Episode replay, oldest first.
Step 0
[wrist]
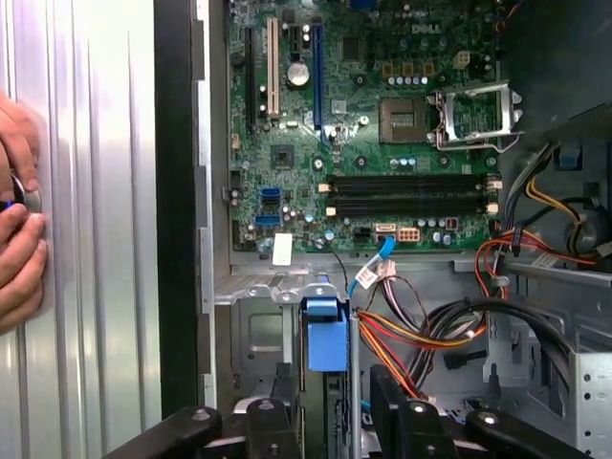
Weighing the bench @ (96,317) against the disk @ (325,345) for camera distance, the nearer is the disk.
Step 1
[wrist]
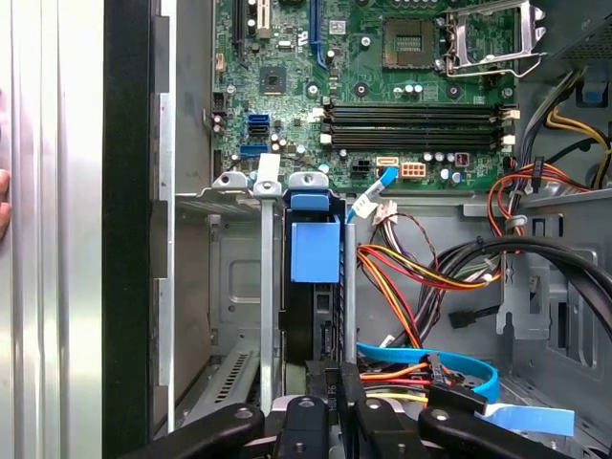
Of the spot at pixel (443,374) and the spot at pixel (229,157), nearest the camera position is the spot at pixel (443,374).
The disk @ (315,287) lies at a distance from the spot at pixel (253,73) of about 21.0cm.
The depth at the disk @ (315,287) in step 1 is 17.0cm.
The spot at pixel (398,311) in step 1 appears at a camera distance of 24.7cm.
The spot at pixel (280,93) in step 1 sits 30.4cm from the camera.
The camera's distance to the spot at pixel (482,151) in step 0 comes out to 34.3cm.
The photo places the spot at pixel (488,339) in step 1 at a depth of 32.0cm.
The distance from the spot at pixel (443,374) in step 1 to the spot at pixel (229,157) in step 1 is 22.3cm.
